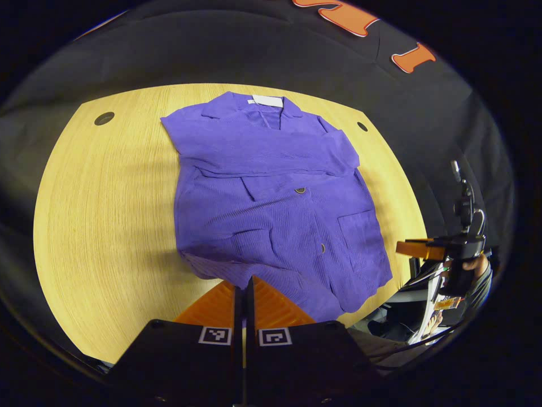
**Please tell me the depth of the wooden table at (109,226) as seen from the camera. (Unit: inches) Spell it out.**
Eight inches.

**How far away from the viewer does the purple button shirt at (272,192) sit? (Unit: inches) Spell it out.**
Thirteen inches.

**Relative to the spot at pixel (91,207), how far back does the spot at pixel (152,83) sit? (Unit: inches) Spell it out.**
Five inches.

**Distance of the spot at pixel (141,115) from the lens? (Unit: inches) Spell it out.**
Twelve inches.

